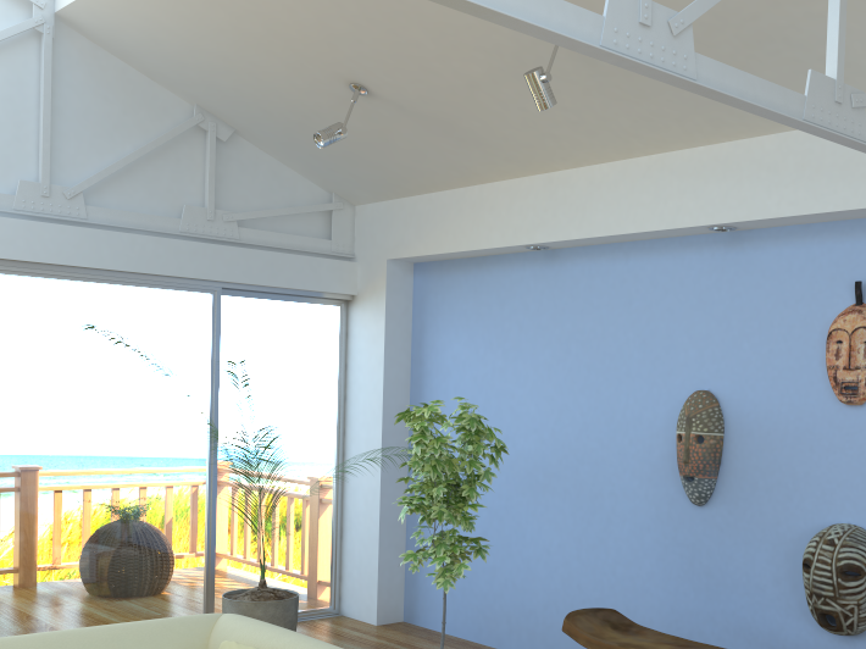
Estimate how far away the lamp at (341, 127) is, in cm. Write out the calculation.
Opposite edges: (364, 86), (320, 148)
Actual size ≈ 36.5 cm
Size in pixels = √((364 − 320)² + (148 − 86)²) = 76 px
Focal length ≈ 1080 px
Distance = focal length × actual size / size in pixels = 1080 × 36.5 / 76 = 518.7 cm
